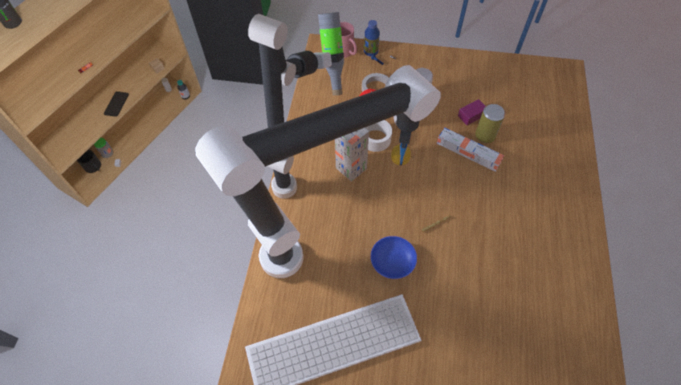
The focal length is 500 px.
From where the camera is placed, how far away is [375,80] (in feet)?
5.795

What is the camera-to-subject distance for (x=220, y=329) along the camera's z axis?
2.235 metres

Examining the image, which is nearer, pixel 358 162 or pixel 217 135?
pixel 217 135

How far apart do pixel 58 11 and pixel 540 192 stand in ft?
6.335

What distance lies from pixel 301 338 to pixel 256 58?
1903mm

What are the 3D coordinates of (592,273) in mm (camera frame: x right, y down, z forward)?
(698, 224, 1393)

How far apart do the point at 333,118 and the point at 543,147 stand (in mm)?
875

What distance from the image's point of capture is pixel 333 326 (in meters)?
1.309

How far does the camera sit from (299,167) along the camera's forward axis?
1585 millimetres

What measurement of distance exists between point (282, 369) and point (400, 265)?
1.384ft

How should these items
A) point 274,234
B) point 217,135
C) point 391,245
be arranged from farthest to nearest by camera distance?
point 391,245 → point 274,234 → point 217,135

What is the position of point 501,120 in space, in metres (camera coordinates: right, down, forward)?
(0.490, -0.219, 1.531)

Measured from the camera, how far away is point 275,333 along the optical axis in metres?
1.318

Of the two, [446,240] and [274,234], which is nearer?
[274,234]

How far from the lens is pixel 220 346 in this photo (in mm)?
2196

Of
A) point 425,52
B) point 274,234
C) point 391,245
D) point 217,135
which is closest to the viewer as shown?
point 217,135

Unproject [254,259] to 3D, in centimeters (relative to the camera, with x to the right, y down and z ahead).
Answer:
(-24.5, 19.0, 142.6)

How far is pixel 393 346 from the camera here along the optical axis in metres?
1.284

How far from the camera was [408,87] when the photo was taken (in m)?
1.159

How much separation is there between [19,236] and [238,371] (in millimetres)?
1812

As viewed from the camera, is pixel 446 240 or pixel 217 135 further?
pixel 446 240

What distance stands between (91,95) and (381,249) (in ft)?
6.172

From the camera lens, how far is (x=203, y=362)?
2162 millimetres
